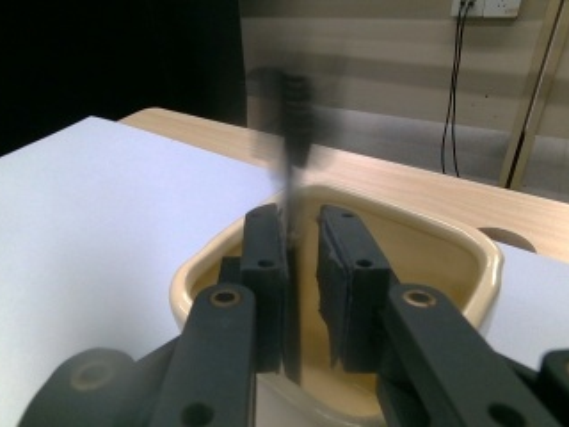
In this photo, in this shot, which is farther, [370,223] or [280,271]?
[370,223]

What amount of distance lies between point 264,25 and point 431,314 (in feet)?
5.305

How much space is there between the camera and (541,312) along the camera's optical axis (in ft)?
0.739

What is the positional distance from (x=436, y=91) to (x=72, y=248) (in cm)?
126.5

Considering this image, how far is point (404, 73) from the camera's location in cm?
131.2

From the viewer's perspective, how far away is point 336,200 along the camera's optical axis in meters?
0.147

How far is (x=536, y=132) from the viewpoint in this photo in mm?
1213

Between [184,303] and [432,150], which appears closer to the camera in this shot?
[184,303]

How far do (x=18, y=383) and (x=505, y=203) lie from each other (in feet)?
1.249

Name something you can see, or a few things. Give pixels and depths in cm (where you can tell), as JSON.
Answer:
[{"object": "cup", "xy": [194, 267], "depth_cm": 12.3}, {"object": "thin black wand brush", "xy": [296, 100]}]

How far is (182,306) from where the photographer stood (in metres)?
0.090

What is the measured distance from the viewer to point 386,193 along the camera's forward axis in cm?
36.3

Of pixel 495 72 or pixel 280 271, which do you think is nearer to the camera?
pixel 280 271

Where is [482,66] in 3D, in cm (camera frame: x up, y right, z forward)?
(44.1, 59.4, 118.4)

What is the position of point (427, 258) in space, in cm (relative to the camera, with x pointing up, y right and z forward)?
(-1.6, 5.0, 13.8)

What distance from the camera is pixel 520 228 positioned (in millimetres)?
313

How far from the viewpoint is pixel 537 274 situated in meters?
0.247

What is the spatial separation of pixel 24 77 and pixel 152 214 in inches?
26.25
